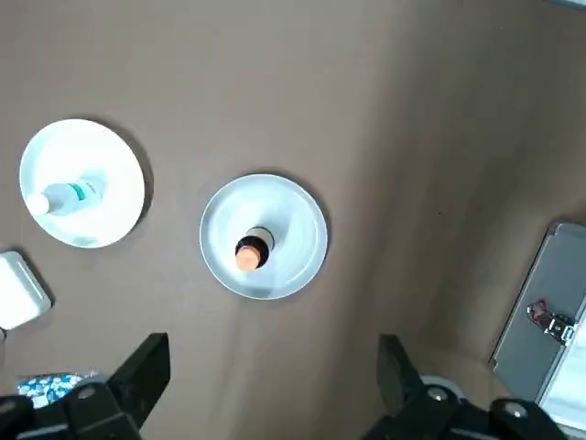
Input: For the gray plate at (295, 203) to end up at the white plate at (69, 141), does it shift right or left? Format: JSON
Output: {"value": "left"}
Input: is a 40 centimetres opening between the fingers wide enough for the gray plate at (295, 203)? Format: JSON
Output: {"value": true}
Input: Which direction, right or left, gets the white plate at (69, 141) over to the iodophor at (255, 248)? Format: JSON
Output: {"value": "right"}
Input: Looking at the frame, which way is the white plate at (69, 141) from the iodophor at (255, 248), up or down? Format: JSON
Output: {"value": "up"}
